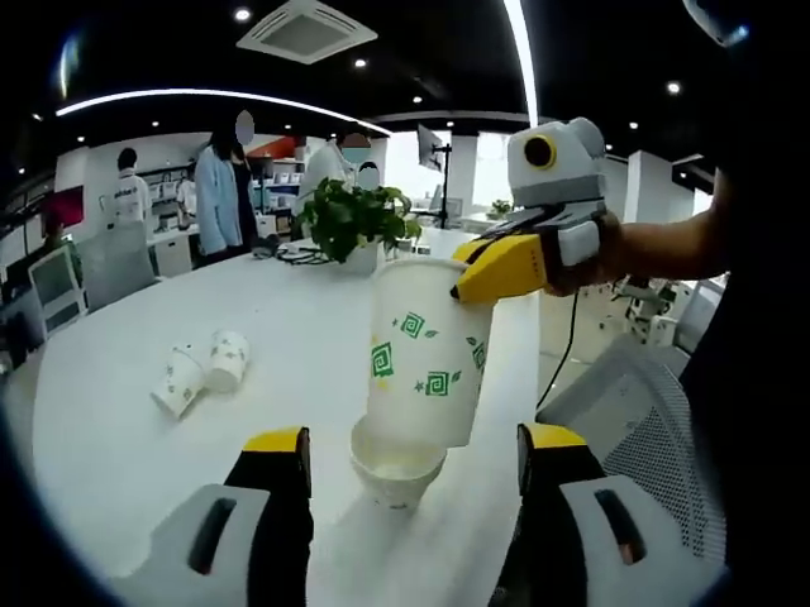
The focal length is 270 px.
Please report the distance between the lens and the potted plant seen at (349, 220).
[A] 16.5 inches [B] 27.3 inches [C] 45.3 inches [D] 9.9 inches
[B]
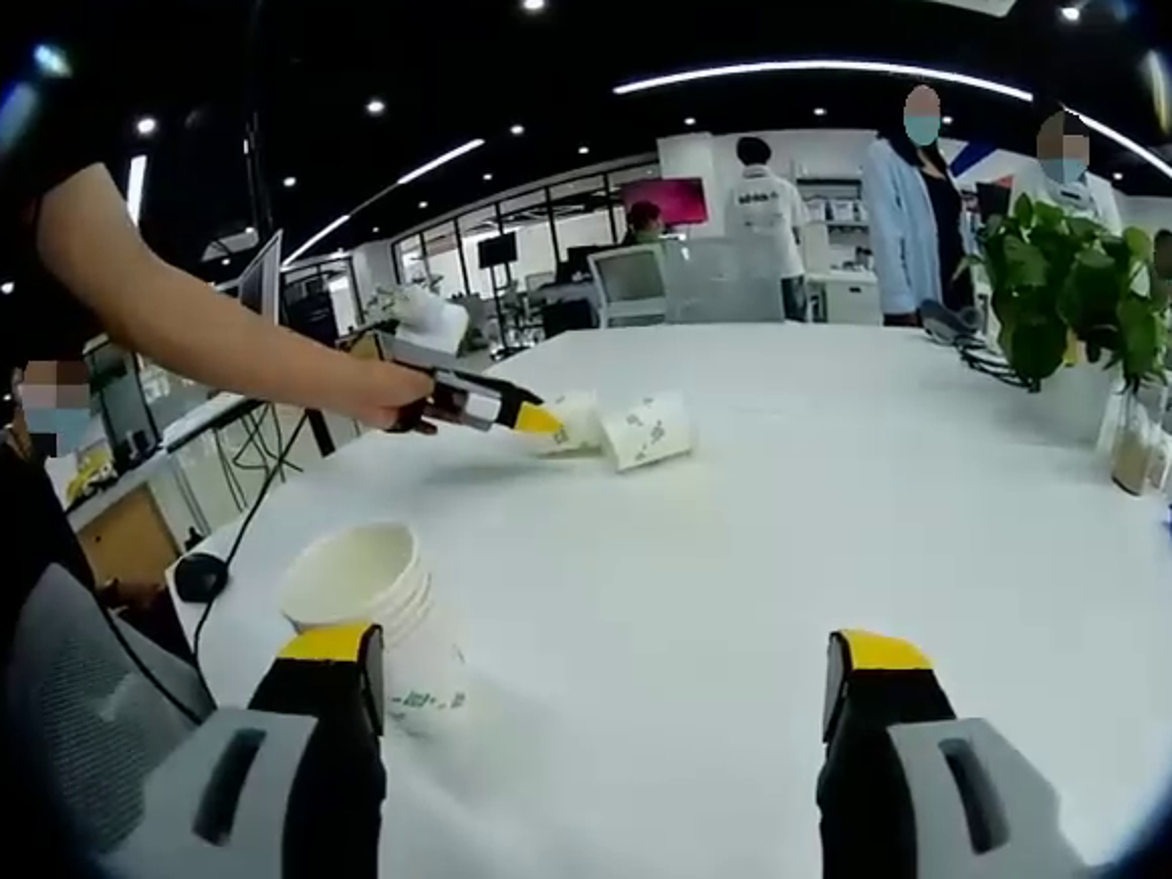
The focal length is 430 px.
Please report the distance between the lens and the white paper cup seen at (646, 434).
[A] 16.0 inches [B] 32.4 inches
[A]
